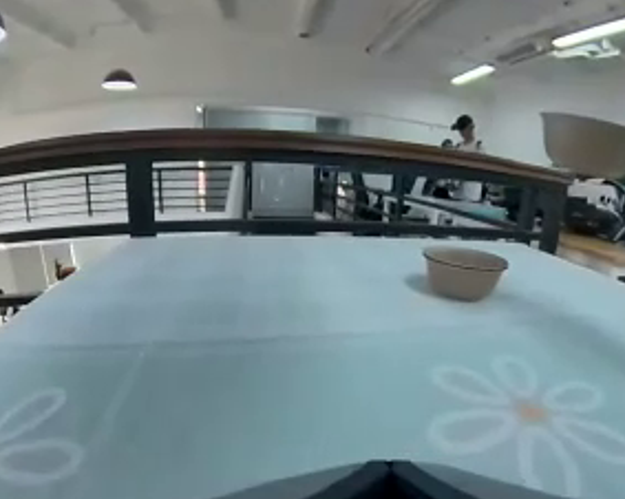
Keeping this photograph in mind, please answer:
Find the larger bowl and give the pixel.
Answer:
[590, 144]

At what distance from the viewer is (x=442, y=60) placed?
223.83 inches

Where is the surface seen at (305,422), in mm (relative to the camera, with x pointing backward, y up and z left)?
(-192, -107, 7)

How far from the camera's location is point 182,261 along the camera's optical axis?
55.0cm

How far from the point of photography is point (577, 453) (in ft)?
0.461

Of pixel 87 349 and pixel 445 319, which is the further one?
pixel 445 319

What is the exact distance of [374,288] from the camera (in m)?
0.438

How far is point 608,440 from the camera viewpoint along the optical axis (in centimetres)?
14.5

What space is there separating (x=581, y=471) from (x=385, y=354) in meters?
0.175

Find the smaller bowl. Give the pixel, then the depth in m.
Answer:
[464, 270], 0.374 m

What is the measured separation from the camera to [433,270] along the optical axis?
1.327ft

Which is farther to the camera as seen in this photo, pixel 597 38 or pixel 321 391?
pixel 597 38

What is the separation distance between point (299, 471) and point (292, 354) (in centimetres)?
12.4

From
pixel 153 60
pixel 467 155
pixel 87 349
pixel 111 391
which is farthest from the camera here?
pixel 153 60

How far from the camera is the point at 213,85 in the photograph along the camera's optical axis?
221.00 inches

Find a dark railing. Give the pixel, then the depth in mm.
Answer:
[230,157], 840 mm

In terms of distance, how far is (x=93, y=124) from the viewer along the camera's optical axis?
5.568 metres

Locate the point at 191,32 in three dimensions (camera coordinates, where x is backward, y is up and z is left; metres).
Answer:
(-5.184, 3.582, 2.085)

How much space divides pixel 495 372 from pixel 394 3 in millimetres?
5645

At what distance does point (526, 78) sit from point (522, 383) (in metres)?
6.967
